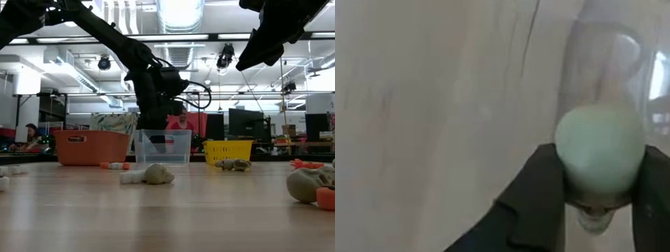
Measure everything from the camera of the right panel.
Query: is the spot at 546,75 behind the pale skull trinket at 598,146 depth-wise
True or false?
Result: True.
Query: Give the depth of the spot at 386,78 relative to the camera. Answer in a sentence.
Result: It's 139 millimetres away.
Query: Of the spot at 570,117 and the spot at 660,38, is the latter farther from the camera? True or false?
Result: True.
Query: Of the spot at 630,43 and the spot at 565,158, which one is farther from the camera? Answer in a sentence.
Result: The spot at 630,43 is the more distant one.
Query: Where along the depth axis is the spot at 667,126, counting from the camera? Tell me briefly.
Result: Roughly 135 millimetres from the viewpoint.
